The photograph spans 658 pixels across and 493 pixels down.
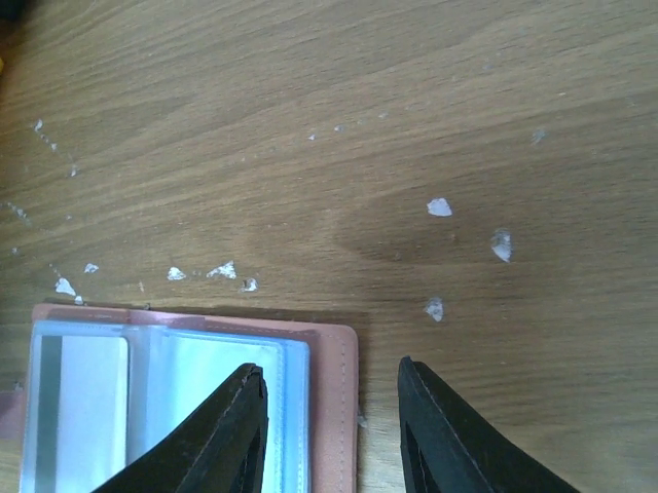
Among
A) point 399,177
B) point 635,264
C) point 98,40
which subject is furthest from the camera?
point 98,40

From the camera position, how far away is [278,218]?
146 millimetres

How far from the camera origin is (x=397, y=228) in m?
0.129

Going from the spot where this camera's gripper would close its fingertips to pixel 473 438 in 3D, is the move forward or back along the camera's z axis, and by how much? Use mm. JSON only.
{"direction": "back", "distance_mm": 36}

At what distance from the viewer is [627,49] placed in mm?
109

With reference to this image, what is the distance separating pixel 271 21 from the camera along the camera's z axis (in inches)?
6.09

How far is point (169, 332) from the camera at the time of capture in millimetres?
156

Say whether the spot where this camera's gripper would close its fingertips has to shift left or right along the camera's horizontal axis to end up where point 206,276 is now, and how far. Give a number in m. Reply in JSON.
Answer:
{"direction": "left", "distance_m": 0.049}

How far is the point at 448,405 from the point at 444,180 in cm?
7.4

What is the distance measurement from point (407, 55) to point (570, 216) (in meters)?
0.072

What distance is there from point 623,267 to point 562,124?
43 mm

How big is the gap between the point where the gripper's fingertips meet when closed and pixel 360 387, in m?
0.037

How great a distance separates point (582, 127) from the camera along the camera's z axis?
11.2 centimetres

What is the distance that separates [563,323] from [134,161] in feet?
0.572

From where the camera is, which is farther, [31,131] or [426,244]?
[31,131]

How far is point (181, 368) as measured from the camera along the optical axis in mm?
152

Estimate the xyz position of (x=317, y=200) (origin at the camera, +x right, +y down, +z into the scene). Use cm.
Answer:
(-0.5, -1.7, 14.1)

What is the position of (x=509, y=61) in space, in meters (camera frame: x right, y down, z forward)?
(0.054, -0.057, 0.120)

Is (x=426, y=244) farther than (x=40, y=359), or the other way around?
(x=40, y=359)

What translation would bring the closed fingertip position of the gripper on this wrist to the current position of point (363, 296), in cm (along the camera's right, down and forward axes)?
(1.0, -1.7, 3.6)

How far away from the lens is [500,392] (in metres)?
0.114

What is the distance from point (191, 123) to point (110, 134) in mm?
47

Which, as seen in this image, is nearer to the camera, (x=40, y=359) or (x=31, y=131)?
(x=40, y=359)

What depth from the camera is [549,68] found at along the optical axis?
0.116 meters

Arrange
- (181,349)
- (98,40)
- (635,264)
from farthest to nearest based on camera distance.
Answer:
(98,40) → (181,349) → (635,264)

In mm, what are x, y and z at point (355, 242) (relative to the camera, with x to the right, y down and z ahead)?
(8, -2, 134)

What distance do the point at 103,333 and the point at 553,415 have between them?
0.528 ft
